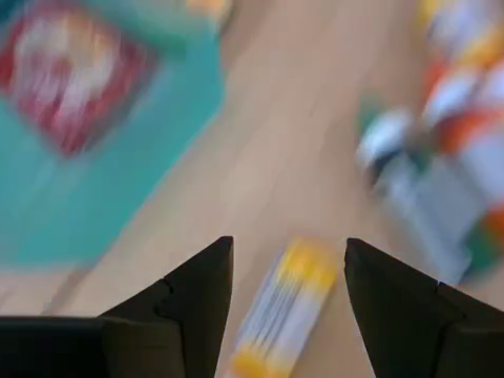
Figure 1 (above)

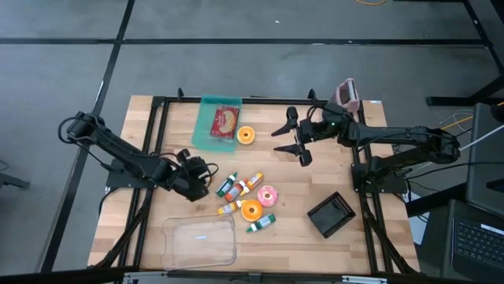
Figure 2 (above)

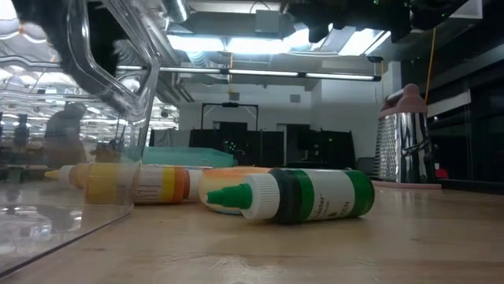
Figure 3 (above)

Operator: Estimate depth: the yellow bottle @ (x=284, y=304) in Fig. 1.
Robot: 177 mm
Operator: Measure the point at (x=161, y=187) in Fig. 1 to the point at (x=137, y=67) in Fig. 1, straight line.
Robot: 101 mm
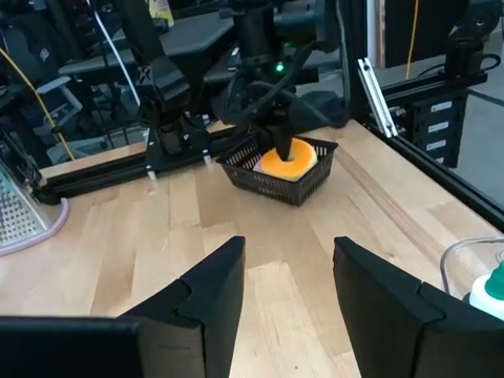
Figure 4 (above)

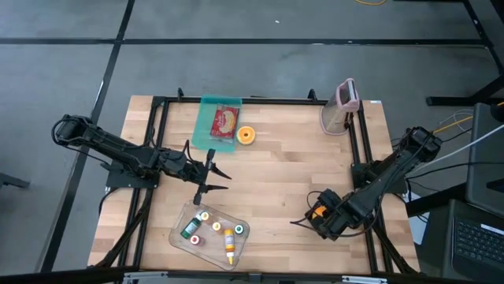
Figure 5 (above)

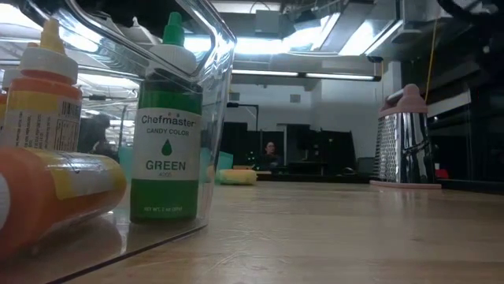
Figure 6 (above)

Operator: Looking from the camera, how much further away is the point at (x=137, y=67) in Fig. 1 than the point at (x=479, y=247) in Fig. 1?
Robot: 102 mm
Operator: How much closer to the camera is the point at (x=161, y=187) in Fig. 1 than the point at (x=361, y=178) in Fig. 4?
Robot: 263 mm
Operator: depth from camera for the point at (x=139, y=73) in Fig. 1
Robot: 267 mm
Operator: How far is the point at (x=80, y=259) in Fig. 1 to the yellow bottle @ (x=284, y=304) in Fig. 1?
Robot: 151 mm
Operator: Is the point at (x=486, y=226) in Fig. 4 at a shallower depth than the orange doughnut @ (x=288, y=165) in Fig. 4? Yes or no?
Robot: yes
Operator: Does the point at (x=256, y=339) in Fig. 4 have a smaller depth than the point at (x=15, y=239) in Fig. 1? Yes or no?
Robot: no
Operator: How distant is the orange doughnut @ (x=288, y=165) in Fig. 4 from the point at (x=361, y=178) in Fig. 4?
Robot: 120 mm
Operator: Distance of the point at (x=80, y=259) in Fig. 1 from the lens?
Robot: 238 mm
